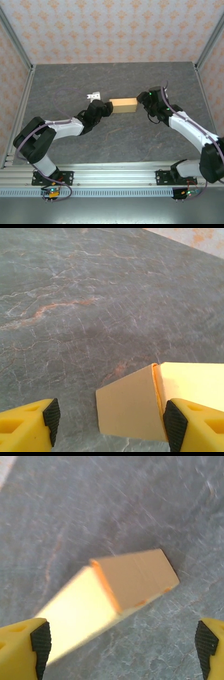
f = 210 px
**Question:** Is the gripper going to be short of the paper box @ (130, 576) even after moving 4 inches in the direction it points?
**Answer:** no

